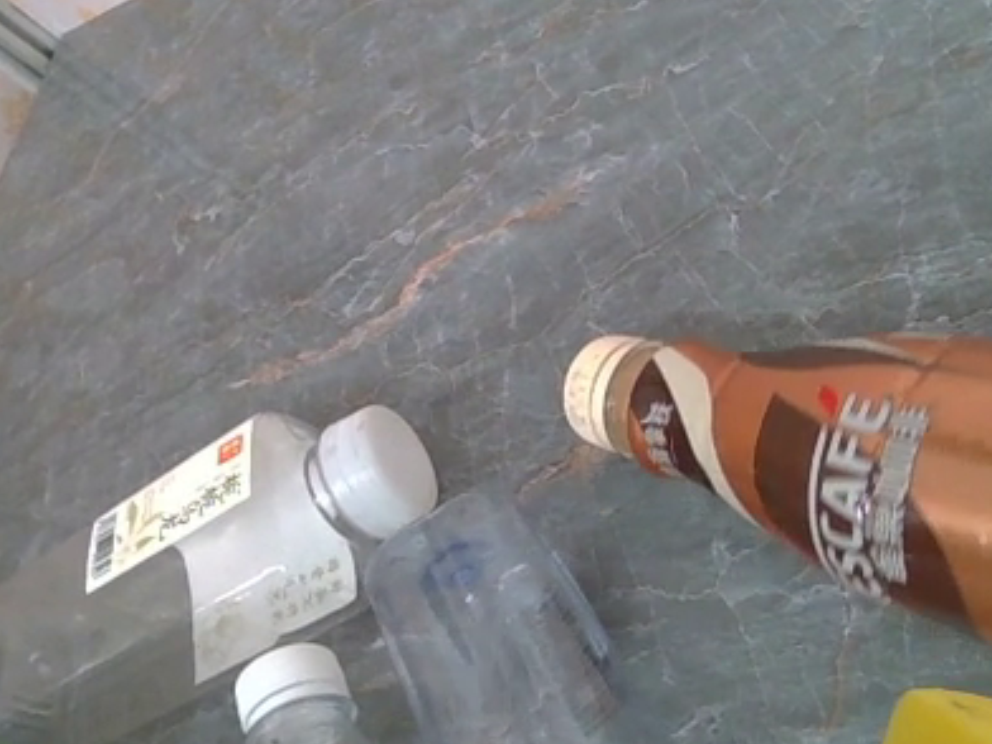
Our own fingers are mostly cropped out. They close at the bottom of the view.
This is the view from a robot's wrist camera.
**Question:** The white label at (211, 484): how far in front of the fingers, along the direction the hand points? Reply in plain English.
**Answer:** I'd say 21.1 cm.

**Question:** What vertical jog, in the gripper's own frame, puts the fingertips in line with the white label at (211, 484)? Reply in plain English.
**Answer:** Shift 10.8 cm down.

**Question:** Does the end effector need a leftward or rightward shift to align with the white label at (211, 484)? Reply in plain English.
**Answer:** I'd say left.

